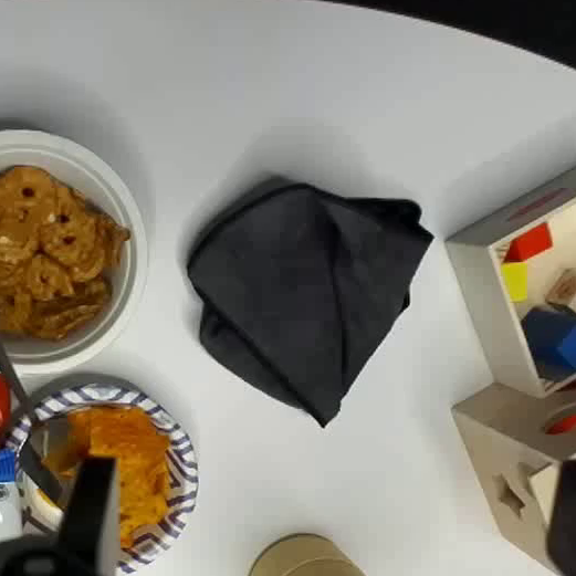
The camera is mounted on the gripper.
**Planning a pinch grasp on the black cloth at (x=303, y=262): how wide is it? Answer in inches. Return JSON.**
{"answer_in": 5.8}

